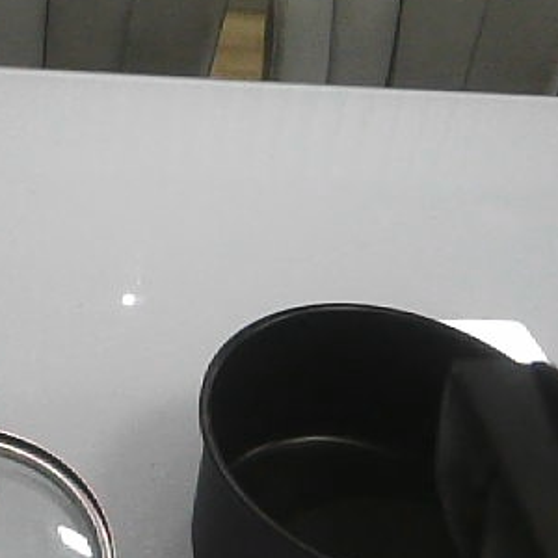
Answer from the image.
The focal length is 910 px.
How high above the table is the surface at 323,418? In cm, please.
1.9 centimetres

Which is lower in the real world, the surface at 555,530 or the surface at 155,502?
The surface at 155,502

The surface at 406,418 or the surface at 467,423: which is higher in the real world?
The surface at 467,423

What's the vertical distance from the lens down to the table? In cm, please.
35.4 centimetres

